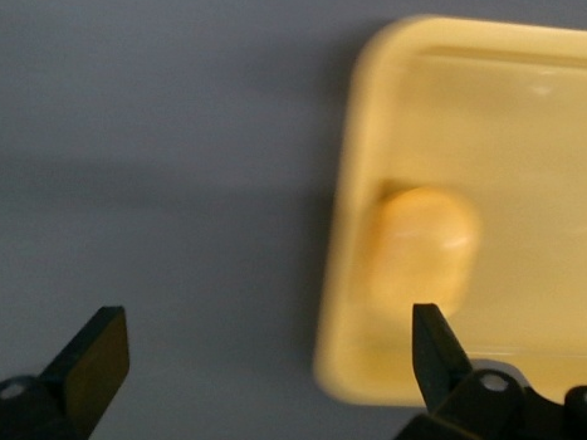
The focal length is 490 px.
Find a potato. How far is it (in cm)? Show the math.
Location: (424, 247)
Opposite edges: (366, 245), (470, 273)
Size in pixels = √((470 − 366)² + (273 − 245)²) = 108 px
Physical size ≈ 6.3 cm
Depth = focal length × physical size ÷ size in pixels = 490 × 6.3 ÷ 108 = 28.6 cm
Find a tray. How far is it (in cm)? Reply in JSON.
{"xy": [575, 160], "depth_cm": 31.2}
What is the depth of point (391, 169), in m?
0.31
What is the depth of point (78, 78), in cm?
28.2
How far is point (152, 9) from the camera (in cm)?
26.9
